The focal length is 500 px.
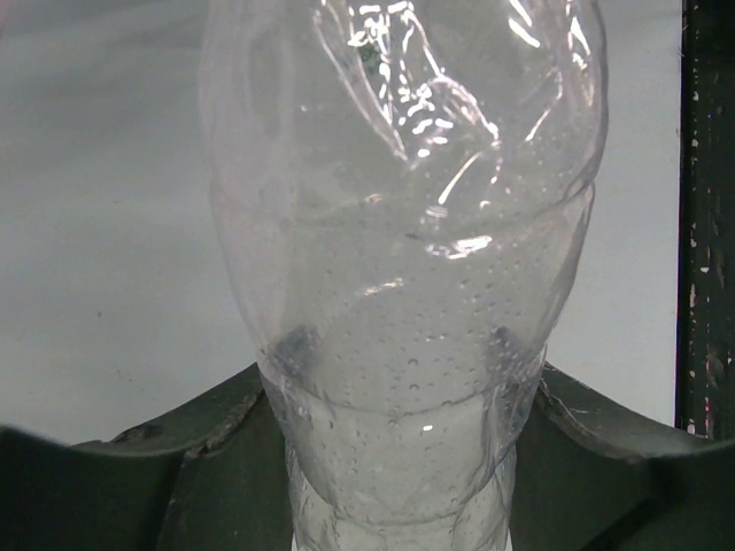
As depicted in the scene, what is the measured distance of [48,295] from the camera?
0.481 metres

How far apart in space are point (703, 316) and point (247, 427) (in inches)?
11.38

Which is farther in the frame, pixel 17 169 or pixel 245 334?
pixel 17 169

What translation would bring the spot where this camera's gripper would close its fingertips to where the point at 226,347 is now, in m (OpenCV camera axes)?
(-0.120, 0.038, 0.245)

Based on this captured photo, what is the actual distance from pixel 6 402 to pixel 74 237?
15.8cm

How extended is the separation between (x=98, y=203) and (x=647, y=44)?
0.481 meters

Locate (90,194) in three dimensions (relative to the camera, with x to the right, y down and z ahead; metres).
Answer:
(-0.261, -0.077, 0.490)

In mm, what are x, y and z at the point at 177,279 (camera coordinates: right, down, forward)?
(-157, 3, 428)

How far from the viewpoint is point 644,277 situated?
293 mm

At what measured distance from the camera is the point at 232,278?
0.407 metres

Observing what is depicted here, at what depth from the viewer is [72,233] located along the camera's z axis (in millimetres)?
487

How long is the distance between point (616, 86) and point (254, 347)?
1.059ft

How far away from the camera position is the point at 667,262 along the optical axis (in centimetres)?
28.9

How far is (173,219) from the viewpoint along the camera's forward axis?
0.444m

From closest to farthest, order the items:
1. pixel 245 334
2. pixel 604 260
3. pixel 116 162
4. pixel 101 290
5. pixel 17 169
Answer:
pixel 604 260
pixel 245 334
pixel 101 290
pixel 116 162
pixel 17 169

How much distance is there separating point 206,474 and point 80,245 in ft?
1.578

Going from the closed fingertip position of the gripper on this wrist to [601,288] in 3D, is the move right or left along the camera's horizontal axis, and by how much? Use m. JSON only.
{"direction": "right", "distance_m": 0.137}

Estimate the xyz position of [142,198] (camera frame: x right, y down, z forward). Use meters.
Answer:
(-0.201, -0.070, 0.464)

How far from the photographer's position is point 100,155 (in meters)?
0.498

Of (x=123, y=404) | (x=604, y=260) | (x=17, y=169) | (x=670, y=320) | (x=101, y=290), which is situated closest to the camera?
(x=670, y=320)

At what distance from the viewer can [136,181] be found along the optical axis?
0.472 m

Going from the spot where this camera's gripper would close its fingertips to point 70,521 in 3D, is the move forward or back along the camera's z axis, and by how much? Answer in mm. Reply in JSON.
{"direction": "back", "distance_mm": 101}

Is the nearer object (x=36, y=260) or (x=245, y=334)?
(x=245, y=334)

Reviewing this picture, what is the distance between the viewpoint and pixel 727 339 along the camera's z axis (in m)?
0.266

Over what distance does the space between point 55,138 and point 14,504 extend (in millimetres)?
587

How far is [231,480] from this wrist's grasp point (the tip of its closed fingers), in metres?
0.078

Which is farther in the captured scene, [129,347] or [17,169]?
[17,169]
